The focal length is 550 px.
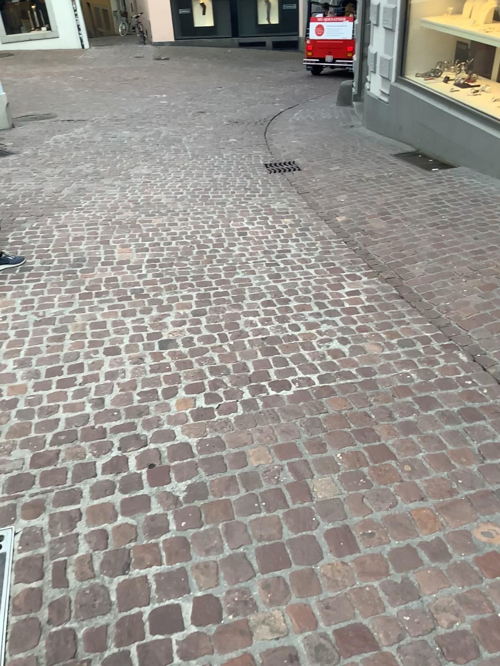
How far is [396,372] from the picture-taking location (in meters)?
2.62

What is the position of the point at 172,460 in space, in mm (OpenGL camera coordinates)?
(-296, -519, -2131)

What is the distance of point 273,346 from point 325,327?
0.35m

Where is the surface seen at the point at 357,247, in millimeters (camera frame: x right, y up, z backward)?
(789, 575, -4047)

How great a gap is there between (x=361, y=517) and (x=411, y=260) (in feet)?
7.61

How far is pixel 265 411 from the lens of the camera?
239 centimetres

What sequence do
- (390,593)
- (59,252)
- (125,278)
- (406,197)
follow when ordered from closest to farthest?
(390,593) → (125,278) → (59,252) → (406,197)

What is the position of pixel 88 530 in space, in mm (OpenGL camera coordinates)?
(-530, -678, -1831)

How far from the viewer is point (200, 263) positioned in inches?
153

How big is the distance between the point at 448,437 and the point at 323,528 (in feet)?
2.28

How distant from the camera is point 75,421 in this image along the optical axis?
2.35 metres

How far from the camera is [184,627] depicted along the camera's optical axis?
153 cm

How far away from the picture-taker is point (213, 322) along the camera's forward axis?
310 cm

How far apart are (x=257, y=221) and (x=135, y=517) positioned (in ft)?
10.3

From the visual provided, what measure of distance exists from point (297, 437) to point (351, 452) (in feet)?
0.75

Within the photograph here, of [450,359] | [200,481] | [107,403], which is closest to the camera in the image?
[200,481]

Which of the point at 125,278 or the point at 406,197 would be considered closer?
the point at 125,278

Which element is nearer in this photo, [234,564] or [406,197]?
[234,564]

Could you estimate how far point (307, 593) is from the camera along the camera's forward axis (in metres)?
1.62

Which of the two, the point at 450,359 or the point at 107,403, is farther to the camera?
the point at 450,359

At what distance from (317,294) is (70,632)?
2.32 m

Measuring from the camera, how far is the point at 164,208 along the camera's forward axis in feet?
16.1

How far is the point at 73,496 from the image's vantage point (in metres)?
1.97
